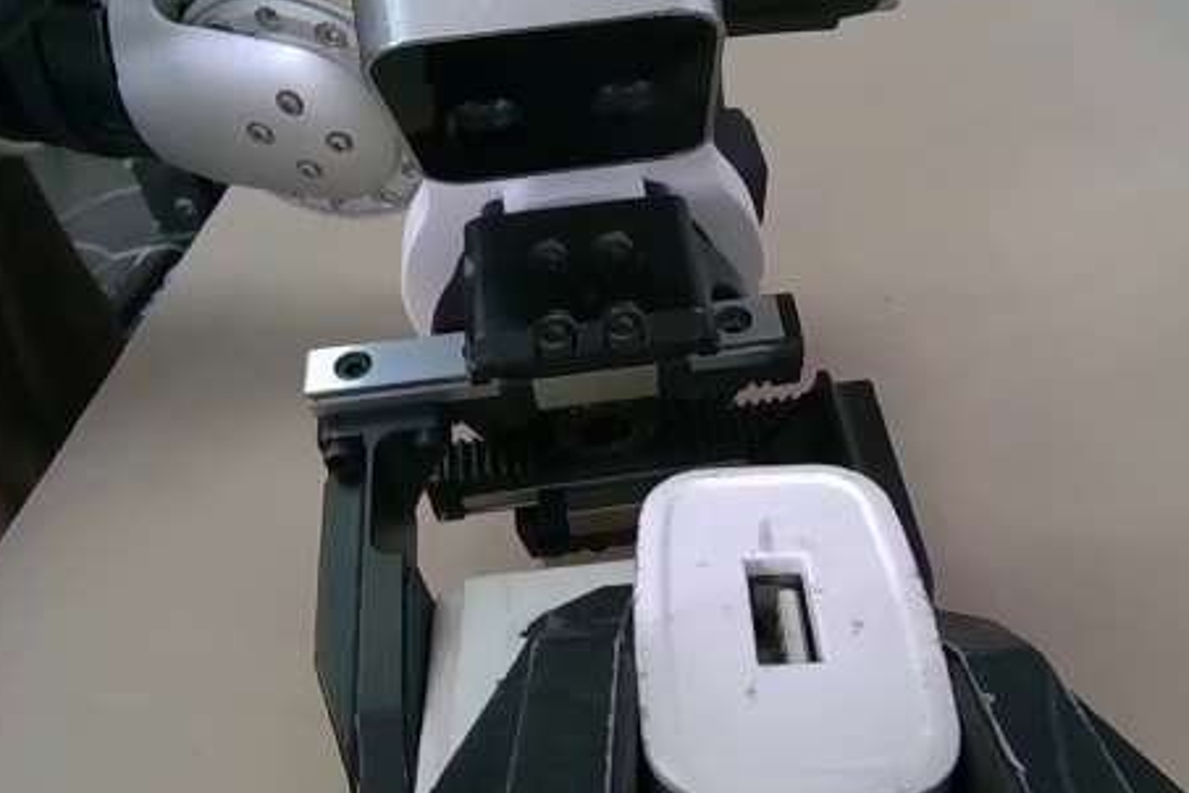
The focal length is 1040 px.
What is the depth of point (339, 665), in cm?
13.1
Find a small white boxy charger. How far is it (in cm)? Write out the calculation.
Pixel: (791, 668)
Endpoints: (654, 791), (947, 774)
Size in the image = √((947 - 654)² + (791 - 774)²) = 293 px
Real size ≈ 2.0 cm
Distance = focal length × real size / size in the image = 1040 × 2.0 / 293 = 7.1 cm
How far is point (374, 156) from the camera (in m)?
0.228
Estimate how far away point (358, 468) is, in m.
0.147
